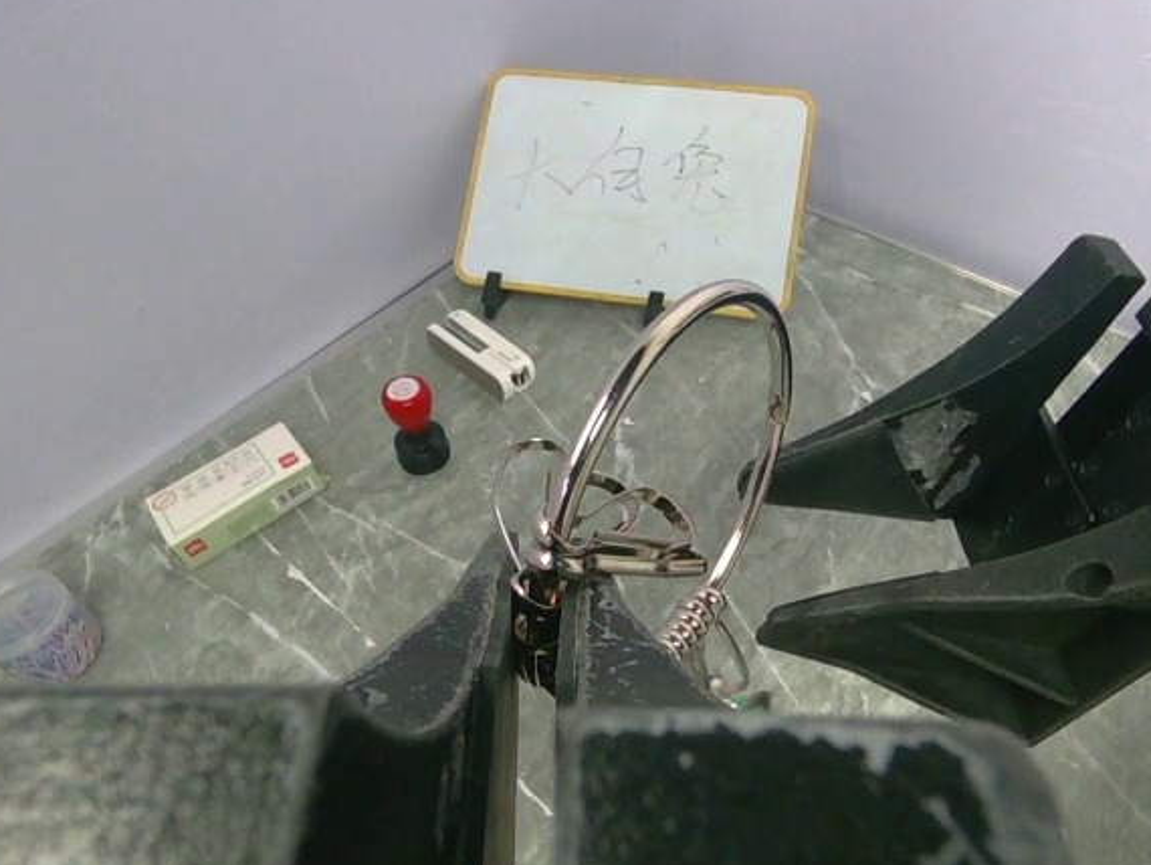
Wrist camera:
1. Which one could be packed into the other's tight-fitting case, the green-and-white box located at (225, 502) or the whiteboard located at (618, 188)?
The green-and-white box
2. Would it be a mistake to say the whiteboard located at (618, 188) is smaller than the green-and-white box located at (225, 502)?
Yes
